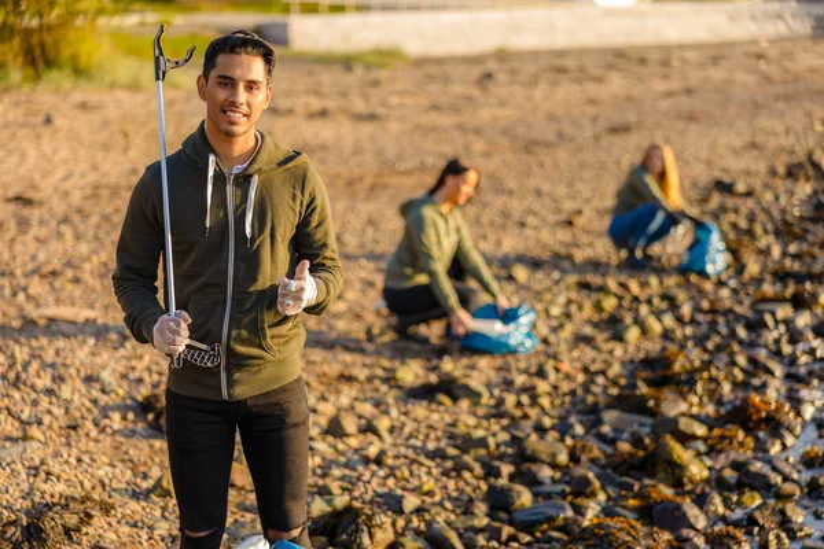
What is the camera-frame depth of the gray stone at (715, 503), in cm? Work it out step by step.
Edge pixels: (713, 490), (713, 517)
Physical size parallel to the image plane ≈ 13.7 cm
Size in pixels = 517 - 490 = 27 px
Focal length ≈ 1200 px
Depth = focal length · physical size / size in pixels = 1200 · 13.7 / 27 = 608.9 cm
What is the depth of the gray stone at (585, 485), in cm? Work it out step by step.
Edge pixels: (569, 485), (601, 485)
Physical size parallel to the image plane ≈ 16.7 cm
Size in pixels = 601 - 569 = 32 px
Depth = focal length · physical size / size in pixels = 1200 · 16.7 / 32 = 626.2 cm
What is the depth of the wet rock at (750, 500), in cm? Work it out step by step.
Edge pixels: (737, 499), (762, 499)
Physical size parallel to the image plane ≈ 13.1 cm
Size in pixels = 762 - 737 = 25 px
Depth = focal length · physical size / size in pixels = 1200 · 13.1 / 25 = 628.8 cm
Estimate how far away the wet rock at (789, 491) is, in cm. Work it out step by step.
Edge pixels: (774, 490), (801, 490)
Physical size parallel to the image plane ≈ 14.2 cm
Size in pixels = 801 - 774 = 27 px
Depth = focal length · physical size / size in pixels = 1200 · 14.2 / 27 = 631.1 cm
